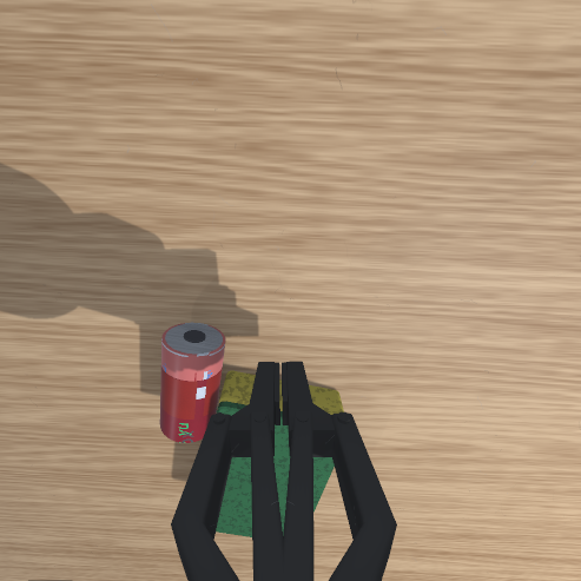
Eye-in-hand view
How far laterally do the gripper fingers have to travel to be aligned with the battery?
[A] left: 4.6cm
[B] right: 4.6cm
A
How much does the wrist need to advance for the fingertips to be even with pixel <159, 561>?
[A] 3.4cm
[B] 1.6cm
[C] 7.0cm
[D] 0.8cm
A
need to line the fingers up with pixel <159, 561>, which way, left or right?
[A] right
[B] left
B
